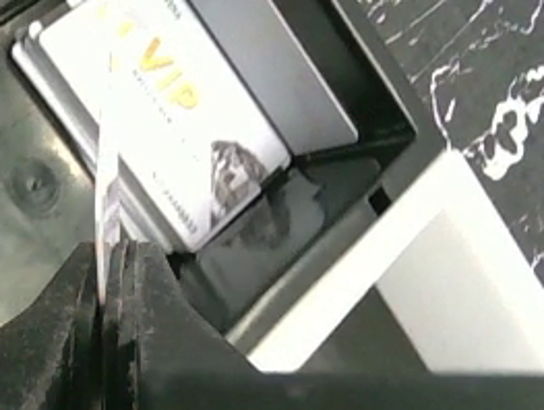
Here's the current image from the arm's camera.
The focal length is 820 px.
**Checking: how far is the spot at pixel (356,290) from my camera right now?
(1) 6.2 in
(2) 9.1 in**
2

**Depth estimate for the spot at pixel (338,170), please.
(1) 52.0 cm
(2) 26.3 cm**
2

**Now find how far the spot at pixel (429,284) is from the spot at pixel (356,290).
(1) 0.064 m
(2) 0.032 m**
1

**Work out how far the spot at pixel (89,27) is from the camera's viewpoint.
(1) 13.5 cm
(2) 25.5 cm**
2

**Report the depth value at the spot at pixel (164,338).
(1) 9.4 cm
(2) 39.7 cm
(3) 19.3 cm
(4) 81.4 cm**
1

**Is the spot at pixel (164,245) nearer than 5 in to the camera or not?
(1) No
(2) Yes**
1

